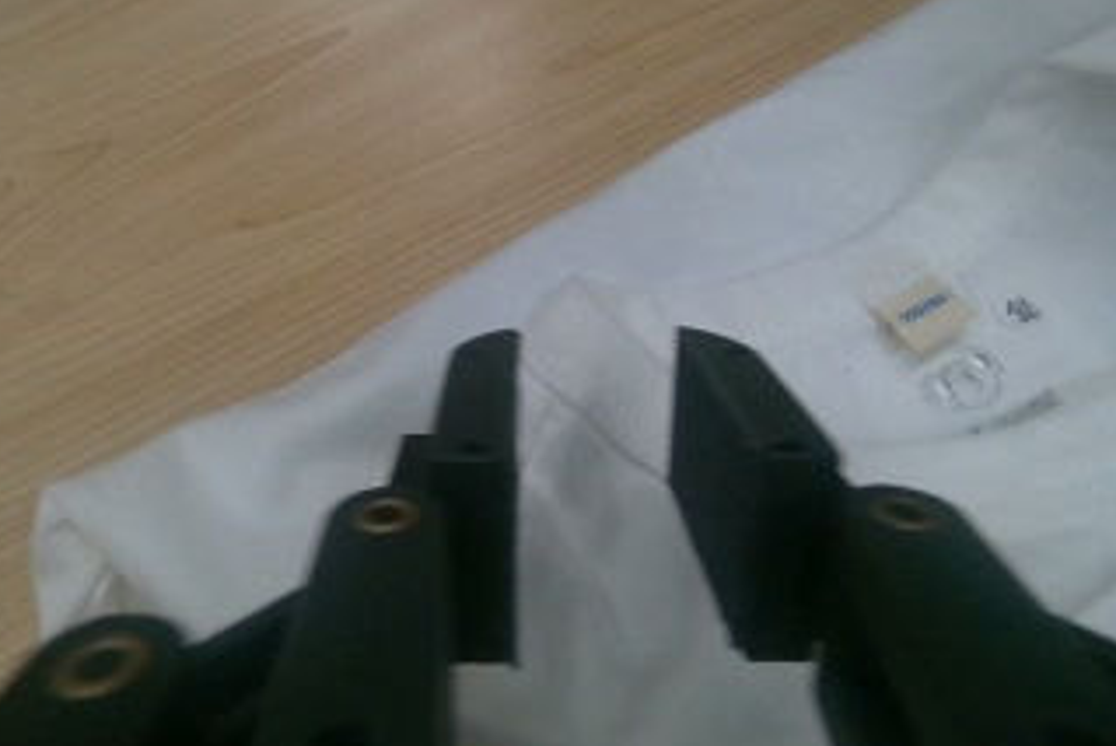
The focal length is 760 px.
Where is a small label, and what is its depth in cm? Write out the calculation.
Pixel: (928, 313)
Edge pixels: (907, 293), (951, 338)
Size in the image = sqrt((951 - 907)**2 + (338 - 293)**2) = 63 px
Actual size ~ 1.2 cm
Depth = focal length * actual size / size in the image = 760 * 1.2 / 63 = 14.5 cm
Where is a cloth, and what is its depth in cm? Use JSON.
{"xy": [984, 155], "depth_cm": 16.3}
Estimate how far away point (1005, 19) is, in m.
0.191
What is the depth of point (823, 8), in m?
0.210
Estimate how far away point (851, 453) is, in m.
0.120
